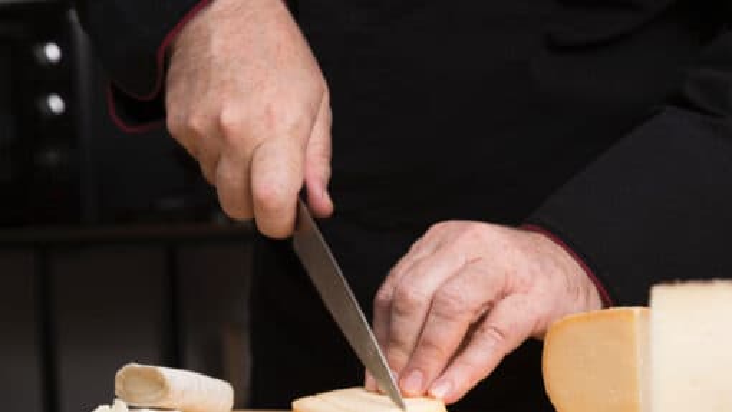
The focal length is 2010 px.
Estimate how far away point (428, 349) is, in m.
1.28
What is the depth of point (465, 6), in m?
1.43
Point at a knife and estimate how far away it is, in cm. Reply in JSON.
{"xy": [340, 300], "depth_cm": 129.0}
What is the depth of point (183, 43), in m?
1.37
